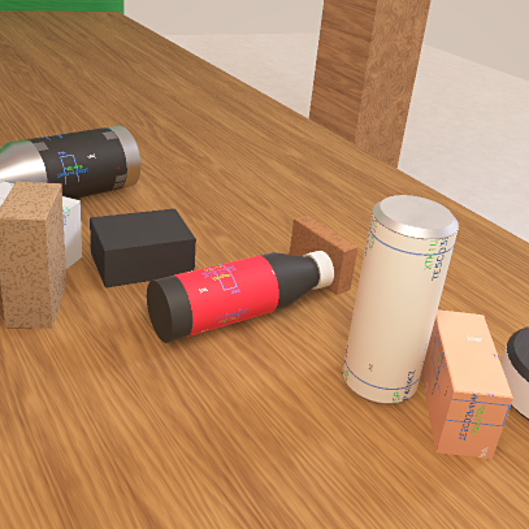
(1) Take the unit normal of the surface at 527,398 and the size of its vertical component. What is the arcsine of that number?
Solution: Approx. 0 degrees
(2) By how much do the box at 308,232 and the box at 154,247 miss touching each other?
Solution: Approx. 3.4 inches
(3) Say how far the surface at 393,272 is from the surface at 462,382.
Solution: Approx. 3.0 inches
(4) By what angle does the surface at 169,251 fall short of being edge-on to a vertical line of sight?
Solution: Approx. 0 degrees
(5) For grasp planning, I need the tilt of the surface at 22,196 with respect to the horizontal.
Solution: Approx. 0 degrees
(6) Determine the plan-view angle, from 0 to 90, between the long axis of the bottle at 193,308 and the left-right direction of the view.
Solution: Approx. 31 degrees
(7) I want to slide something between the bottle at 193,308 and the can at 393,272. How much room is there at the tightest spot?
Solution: Approx. 2.5 inches
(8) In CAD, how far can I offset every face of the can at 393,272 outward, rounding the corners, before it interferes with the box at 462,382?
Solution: Approx. 0.2 inches
